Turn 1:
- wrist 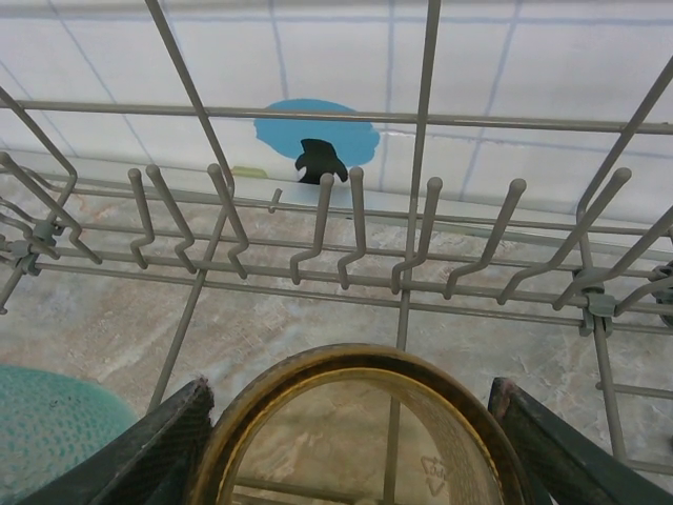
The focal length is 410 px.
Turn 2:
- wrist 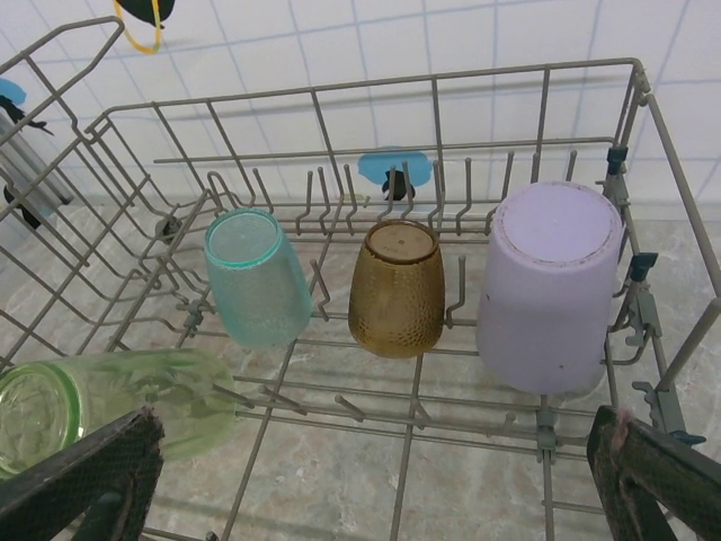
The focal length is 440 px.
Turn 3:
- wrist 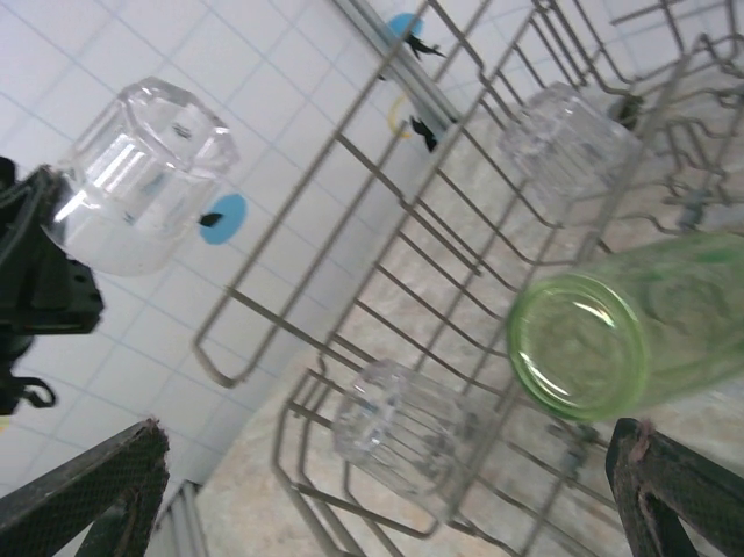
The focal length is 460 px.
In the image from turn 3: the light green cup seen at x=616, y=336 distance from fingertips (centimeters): 12
